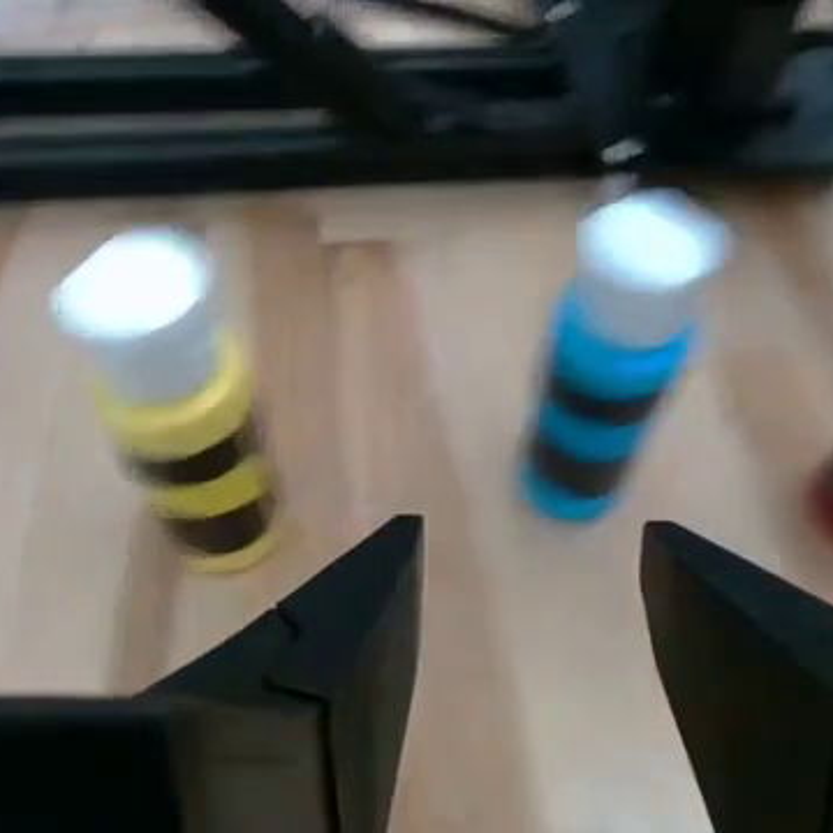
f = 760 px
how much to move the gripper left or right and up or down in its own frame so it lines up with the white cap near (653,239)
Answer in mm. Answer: Shift 27 mm to the right and 36 mm up.
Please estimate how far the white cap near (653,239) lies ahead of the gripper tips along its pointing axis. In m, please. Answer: It's 0.061 m.
